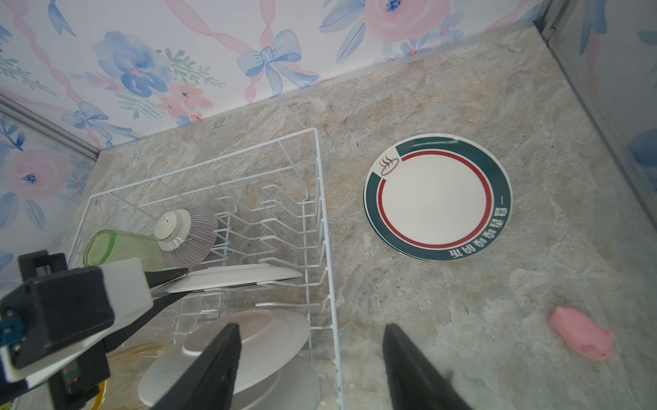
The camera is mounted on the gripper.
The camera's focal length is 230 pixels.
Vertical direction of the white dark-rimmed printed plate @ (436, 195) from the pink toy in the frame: up
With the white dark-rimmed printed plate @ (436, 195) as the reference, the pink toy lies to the right in the picture.
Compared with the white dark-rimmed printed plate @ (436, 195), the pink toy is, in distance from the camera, closer.
